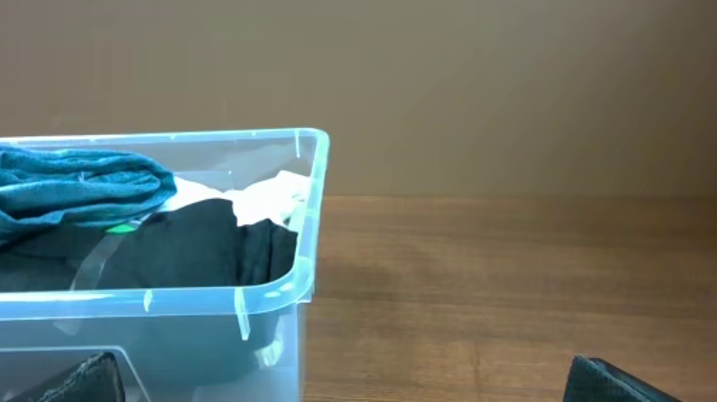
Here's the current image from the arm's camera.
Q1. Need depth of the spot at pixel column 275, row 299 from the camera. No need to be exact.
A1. 9 inches

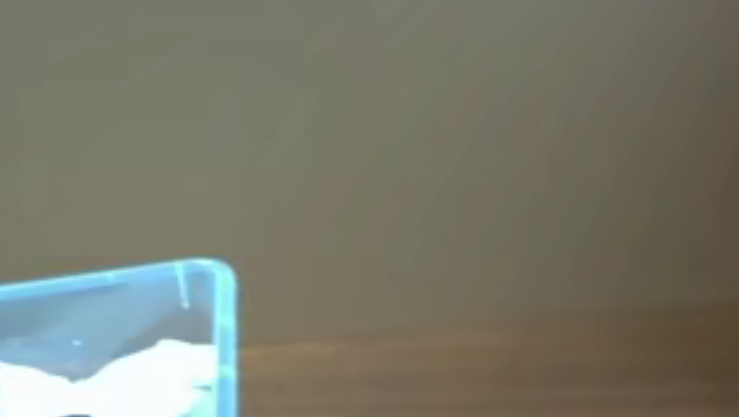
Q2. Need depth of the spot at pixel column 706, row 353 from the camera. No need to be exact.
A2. 24 inches

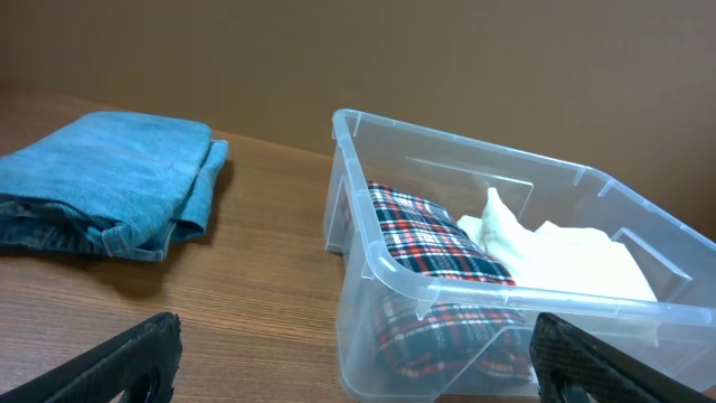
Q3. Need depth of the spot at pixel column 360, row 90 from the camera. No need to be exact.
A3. 22 inches

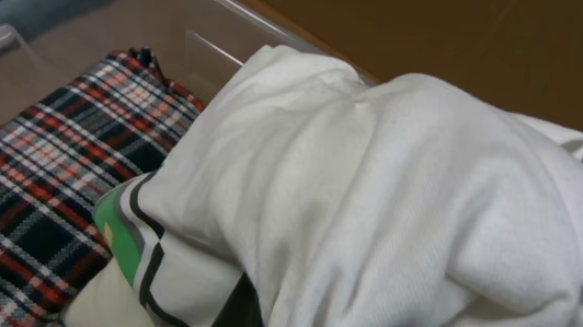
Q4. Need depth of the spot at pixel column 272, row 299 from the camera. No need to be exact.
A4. 3 inches

